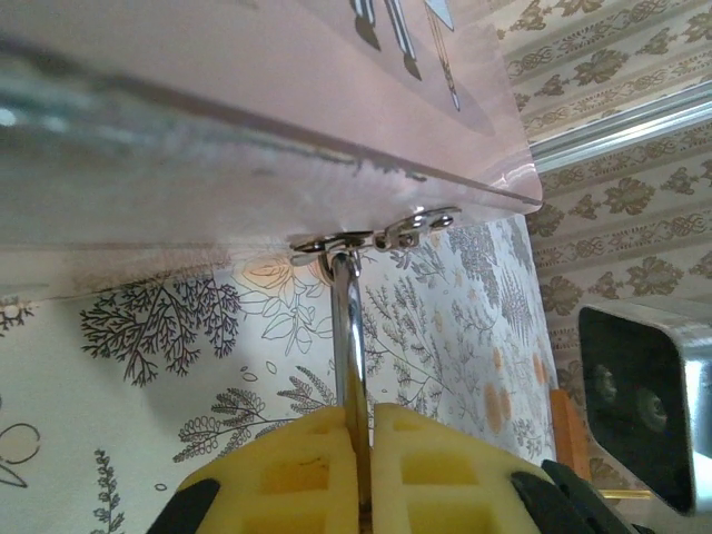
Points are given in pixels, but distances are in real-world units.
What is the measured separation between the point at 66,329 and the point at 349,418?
0.217 ft

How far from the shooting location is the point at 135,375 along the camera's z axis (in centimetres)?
10.5

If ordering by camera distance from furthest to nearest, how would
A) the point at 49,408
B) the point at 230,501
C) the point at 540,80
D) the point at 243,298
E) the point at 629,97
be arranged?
the point at 629,97
the point at 540,80
the point at 243,298
the point at 49,408
the point at 230,501

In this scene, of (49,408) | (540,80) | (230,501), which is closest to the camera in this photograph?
(230,501)

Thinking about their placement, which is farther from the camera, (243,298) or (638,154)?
(638,154)

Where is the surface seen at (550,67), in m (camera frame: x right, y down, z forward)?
(0.273, -0.288, 0.616)

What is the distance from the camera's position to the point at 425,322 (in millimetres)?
265

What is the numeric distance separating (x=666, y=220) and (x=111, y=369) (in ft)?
2.561

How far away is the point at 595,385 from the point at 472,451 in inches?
2.80

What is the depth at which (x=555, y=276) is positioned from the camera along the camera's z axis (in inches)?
28.75

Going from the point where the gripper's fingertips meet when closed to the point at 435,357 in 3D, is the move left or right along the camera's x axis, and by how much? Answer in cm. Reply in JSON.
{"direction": "right", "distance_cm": 4.5}

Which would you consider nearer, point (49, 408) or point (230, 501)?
point (230, 501)

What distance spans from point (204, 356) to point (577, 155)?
2.599ft

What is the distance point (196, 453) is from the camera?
0.375ft

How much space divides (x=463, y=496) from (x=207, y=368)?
8.7cm

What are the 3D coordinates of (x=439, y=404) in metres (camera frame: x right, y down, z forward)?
(0.047, 0.080, 0.255)

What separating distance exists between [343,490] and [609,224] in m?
0.774

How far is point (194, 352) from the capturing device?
12.1cm

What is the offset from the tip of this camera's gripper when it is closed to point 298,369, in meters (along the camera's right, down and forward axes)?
(-0.024, 0.002, 0.063)

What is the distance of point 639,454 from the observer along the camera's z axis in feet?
0.346

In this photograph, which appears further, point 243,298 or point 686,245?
point 686,245

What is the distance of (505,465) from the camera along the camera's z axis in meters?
0.065

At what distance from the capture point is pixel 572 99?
680 millimetres

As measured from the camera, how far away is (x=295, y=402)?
151mm

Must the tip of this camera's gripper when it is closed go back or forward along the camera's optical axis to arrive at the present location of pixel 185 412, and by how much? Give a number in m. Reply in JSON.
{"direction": "forward", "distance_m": 0.020}

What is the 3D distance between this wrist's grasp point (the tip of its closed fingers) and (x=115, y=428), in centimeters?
5.8

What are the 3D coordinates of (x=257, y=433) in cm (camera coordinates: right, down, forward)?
(-3.2, 5.1, 13.3)
